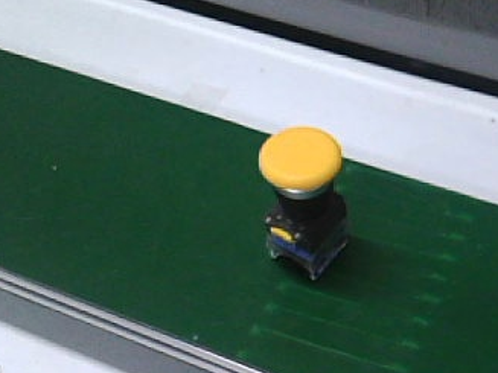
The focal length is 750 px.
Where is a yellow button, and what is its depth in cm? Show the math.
Location: (300, 159)
Edges: (259, 159), (341, 159)
Span in the image = 341 - 259 = 82 px
Actual span ≈ 3.6 cm
Depth = focal length * actual span / span in the image = 750 * 3.6 / 82 = 32.9 cm
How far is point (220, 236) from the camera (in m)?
0.407
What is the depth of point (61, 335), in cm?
45.2
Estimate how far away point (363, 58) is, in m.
0.601
